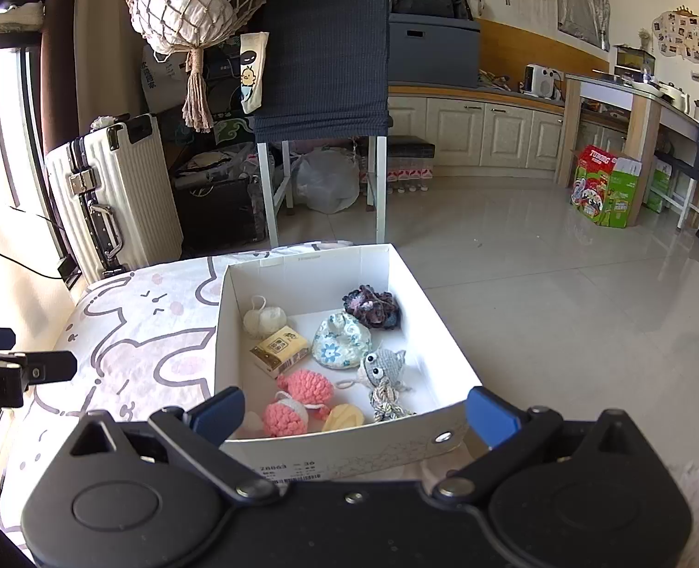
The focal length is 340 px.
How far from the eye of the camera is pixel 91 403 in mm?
414

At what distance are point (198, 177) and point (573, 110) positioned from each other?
2028 mm

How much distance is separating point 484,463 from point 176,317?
643mm

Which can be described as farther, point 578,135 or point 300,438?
point 578,135

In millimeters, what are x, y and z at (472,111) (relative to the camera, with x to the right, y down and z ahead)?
(654, -941, 1604)

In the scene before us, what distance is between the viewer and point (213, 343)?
1.738 feet

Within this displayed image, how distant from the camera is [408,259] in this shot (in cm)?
106.3

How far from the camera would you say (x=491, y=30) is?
1705 mm

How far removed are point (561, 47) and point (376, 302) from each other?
2.786m

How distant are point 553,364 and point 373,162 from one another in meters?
0.975

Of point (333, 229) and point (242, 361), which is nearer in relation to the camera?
point (242, 361)

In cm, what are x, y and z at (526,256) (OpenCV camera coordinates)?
(61.4, -10.2, 107.8)

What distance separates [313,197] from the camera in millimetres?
1362

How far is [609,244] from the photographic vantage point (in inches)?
46.64

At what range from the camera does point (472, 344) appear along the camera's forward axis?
750 mm

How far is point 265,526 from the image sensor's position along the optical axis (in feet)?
0.144

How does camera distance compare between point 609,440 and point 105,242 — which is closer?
point 609,440

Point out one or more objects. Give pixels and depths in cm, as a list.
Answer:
- floral pouch (343, 341): 49.1 cm
- yellow packet (281, 352): 47.6 cm
- cream yarn ball (265, 319): 51.3 cm
- white cardboard box (304, 260): 53.4 cm
- white suitcase (116, 187): 64.3 cm
- dark-covered chair (323, 62): 74.7 cm
